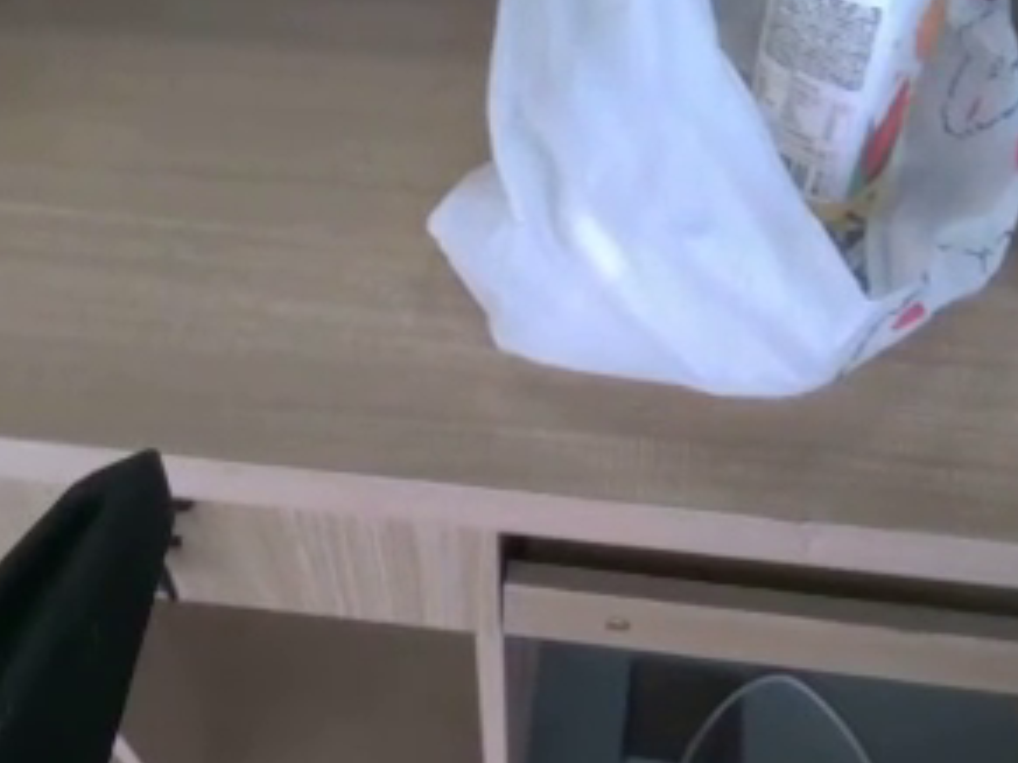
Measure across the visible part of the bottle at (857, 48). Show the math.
Actual span ≈ 6.2 cm
Endpoints: (765, 25), (921, 64)
Span in pixels = √((921 − 765)² + (64 − 25)²) = 161 px
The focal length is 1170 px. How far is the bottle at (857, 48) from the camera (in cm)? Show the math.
Depth = focal length × actual span ÷ span in pixels = 1170 × 6.2 ÷ 161 = 45.1 cm
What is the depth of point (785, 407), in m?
0.460
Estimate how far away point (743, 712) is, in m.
1.136
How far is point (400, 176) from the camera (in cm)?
53.0
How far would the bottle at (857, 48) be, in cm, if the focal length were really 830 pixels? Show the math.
Depth = focal length × actual span ÷ span in pixels = 830 × 6.2 ÷ 161 = 32.0 cm
